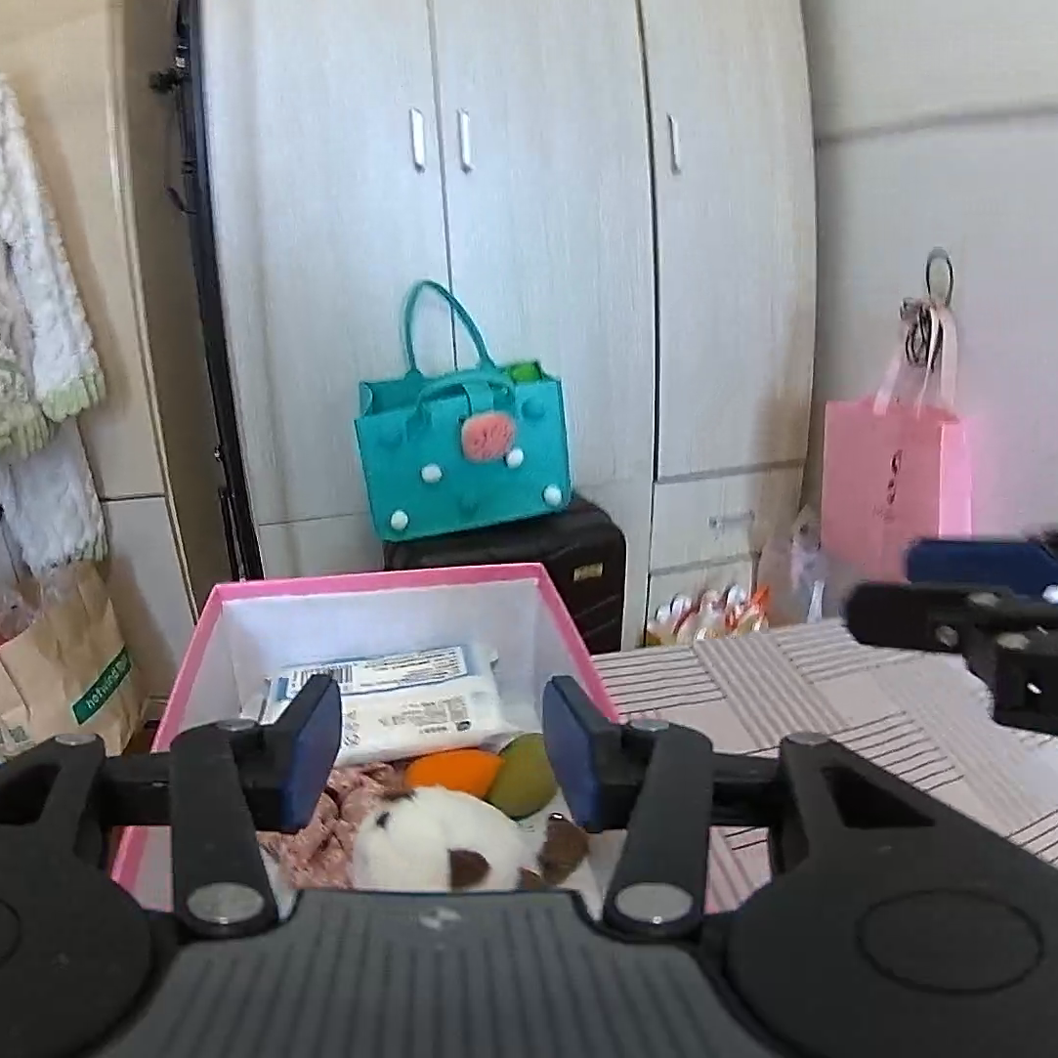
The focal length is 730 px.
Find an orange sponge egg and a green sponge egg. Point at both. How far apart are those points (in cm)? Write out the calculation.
Orange sponge egg: pixel (455, 768), depth ≈ 35.4 cm
Green sponge egg: pixel (526, 782), depth ≈ 36.4 cm
Offset in the image plane ≈ 3.9 cm
Depth offset = 36.4 − 35.4 = 1.0 cm
Total distance = √(offset in the image plane² + depth offset²) = √(3.9² + 1.0²) = 4.0 cm
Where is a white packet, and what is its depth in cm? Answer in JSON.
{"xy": [411, 702], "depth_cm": 38.7}
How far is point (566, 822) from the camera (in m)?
0.35
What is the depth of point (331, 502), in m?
1.16
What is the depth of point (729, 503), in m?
1.27
